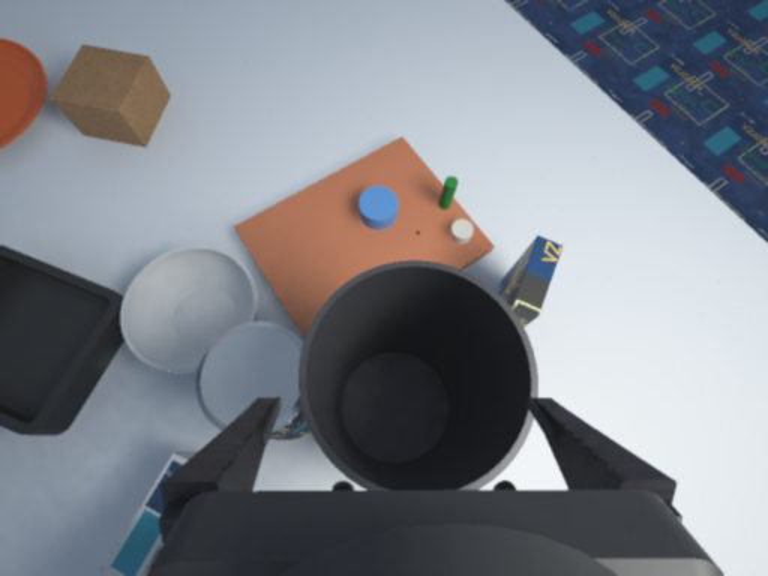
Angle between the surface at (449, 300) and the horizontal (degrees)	90
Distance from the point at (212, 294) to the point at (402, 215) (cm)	19
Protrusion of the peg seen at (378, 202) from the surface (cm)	2
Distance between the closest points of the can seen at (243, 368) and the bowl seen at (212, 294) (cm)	2
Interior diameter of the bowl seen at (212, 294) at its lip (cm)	10
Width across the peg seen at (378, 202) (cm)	4
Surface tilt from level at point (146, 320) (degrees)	52
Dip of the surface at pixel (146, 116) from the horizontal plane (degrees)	90
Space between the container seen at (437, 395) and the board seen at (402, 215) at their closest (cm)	2
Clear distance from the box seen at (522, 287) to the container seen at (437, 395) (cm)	5
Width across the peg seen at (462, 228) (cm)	2
